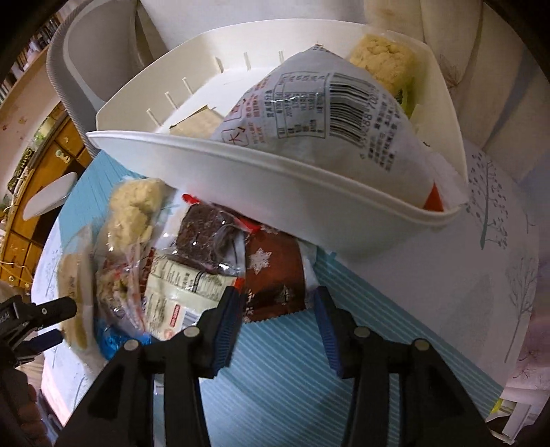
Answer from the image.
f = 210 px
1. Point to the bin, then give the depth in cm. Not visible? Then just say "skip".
(275, 179), 7.4 cm
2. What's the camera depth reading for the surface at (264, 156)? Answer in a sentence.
I'd estimate 6.5 cm.
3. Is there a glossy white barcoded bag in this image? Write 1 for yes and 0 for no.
1
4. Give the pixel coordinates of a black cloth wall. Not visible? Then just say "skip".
skip
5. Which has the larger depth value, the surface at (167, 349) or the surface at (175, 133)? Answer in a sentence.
The more distant is the surface at (175, 133).
